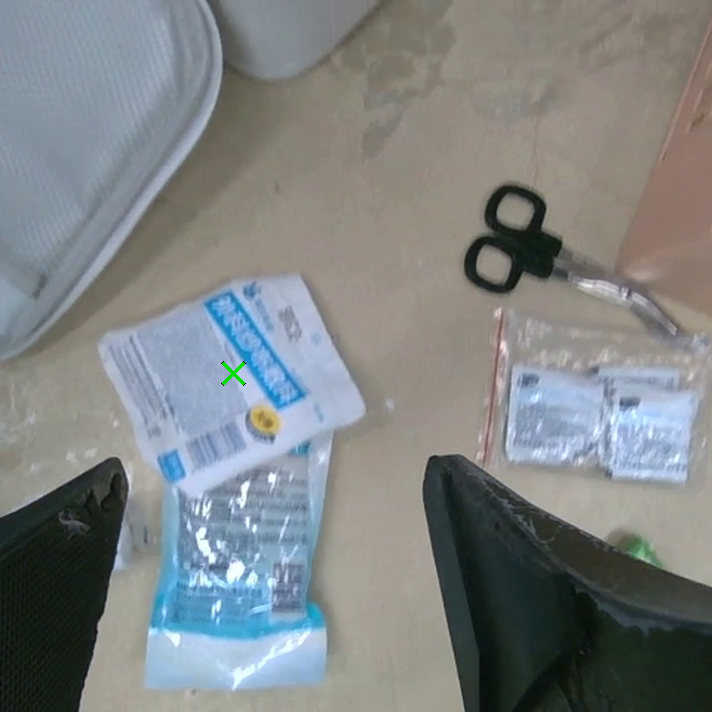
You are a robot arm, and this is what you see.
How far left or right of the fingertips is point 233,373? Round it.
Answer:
left by 0.04 m
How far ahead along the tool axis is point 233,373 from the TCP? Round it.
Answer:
roughly 0.13 m
